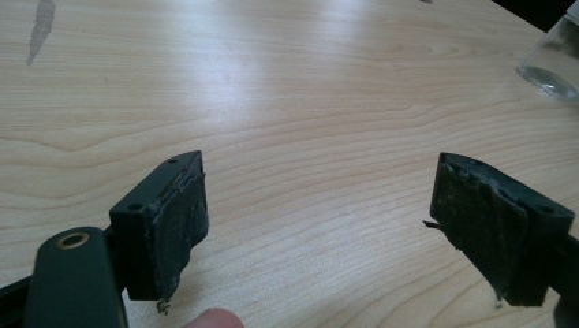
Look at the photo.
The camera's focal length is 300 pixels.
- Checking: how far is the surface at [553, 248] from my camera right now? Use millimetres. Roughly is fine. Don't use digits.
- sixty-three millimetres
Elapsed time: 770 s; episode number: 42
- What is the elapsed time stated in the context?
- 770 s
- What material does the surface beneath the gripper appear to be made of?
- Wood or wood-effect laminate
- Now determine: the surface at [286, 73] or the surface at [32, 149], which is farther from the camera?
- the surface at [286, 73]
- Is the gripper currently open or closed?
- The gripper is open.
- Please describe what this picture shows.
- The picture shows two dark gripper jaws with worn pads above a light wood-grain surface, with part of a clear container at the upper right and a fingertip at the bottom edge.
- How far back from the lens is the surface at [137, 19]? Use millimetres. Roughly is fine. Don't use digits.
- two hundred fifteen millimetres
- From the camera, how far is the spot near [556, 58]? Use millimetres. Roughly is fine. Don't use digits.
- three hundred twenty-five millimetres
